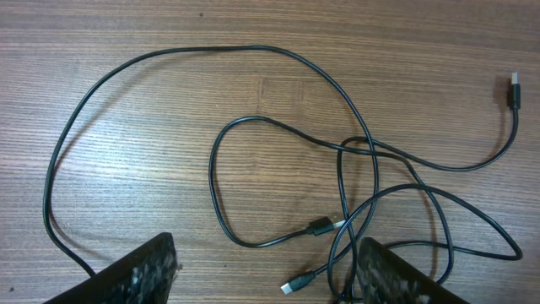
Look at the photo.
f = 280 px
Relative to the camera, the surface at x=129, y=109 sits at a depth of twenty-four centimetres.
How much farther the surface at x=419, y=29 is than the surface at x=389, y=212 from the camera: four centimetres.
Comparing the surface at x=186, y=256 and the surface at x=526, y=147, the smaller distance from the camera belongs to the surface at x=186, y=256.
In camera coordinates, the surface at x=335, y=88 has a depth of twenty-five centimetres.
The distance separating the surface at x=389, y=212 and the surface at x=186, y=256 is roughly seventeen centimetres.
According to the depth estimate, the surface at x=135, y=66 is twenty-four centimetres from the camera.
